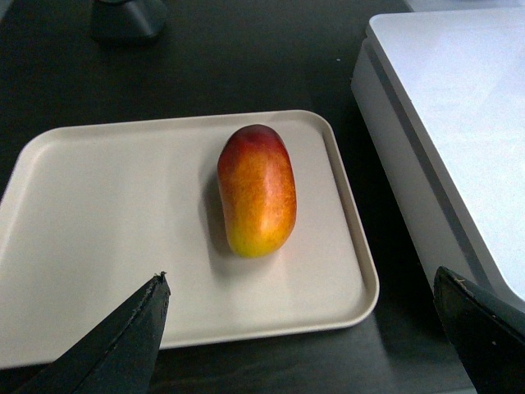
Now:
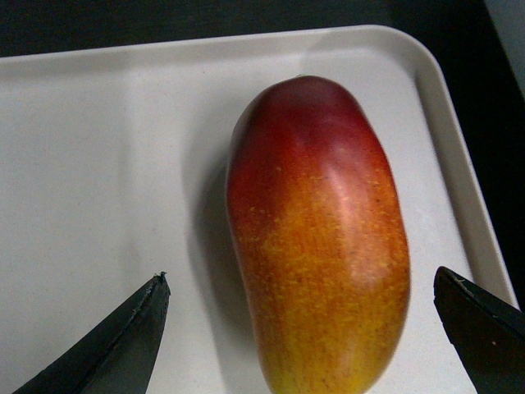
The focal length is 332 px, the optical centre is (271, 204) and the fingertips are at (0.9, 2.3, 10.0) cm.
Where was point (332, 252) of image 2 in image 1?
[255, 177]
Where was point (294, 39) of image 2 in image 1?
[259, 116]
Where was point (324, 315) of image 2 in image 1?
[251, 200]
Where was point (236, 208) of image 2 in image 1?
[220, 169]
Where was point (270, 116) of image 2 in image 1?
[236, 136]
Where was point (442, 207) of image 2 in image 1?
[333, 193]
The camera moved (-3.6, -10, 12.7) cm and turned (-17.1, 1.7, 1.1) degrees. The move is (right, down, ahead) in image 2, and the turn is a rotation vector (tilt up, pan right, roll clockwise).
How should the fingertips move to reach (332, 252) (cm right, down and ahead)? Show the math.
Match in image 1: (255, 177)
Lens distortion: small
Corrected for the turn = (255, 177) rotated by (17.1, -1.7, -1.1) degrees = (242, 72)
Parallax in y = 72 - 252 = -180 px
Pixels from centre = 72 - 204 = -132 px
Depth = (focal length · move down - pixels from centre · move ahead) / parallax = (332 · (-10) - (-132) · 12.7) / (-180) = (-3320 - (-1676.4)) / (-180) = -1643.6 / (-180) = 9.1 cm
Right of the camera = (x - centre x) · depth / focal length = (332 - 271) · 9.1 / 332 = 1.7 cm
Down from the camera = (y - centre y) · depth / focal length = (252 - 204) · 9.1 / 332 = 1.3 cm
From the fingertips = (right, down, depth) - fingertips = (1.7, 1.3, 9.1) - (0.9, 2.3, 10.0) = (0.8, -1.0, -0.9) cm
If I closed now, would that point be between the fingertips? maybe
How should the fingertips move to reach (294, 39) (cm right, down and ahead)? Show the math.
Match in image 1: (259, 116)
Lens distortion: small
Corrected for the turn = (259, 116) rotated by (17.1, -1.7, -1.1) degrees = (244, -3)
Parallax in x = 244 - 294 = -50 px
Pixels from centre = 244 - 271 = -27 px
Depth = (focal length · move right - pixels from centre · move ahead) / parallax = (332 · (-3.6) - (-27) · 12.7) / (-50) = (-1195.2 - (-342.9)) / (-50) = -852.3 / (-50) = 17.0 cm
Right of the camera = (x - centre x) · depth / focal length = (294 - 271) · 17.0 / 332 = 1.2 cm
Down from the camera = (y - centre y) · depth / focal length = (39 - 204) · 17.0 / 332 = -8.4 cm
From the fingertips = (right, down, depth) - fingertips = (1.2, -8.4, 17.0) - (0.9, 2.3, 10.0) = (0.3, -10.7, 7.0) cm
If I closed now, would that point be between the fingertips? no
